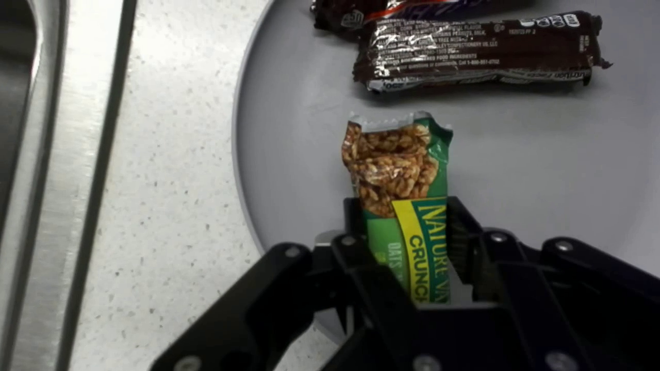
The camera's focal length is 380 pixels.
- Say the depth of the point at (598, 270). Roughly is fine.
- Relative to the camera, the point at (598, 270) sits at a depth of 11 centimeters.
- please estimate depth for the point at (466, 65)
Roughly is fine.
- Measured from the camera, the point at (466, 65) is 18 centimeters away.
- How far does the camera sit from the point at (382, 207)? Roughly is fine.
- Seen from the camera, the point at (382, 207) lies at a depth of 15 centimeters.
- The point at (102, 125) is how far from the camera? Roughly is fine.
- From where the picture was taken, the point at (102, 125) is about 21 centimeters away.
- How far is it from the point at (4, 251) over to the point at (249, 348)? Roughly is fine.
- As the crow flies, the point at (4, 251) to the point at (249, 348) is 20 centimeters.
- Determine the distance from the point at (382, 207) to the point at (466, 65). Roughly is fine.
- The point at (382, 207) and the point at (466, 65) sit about 8 centimeters from each other.
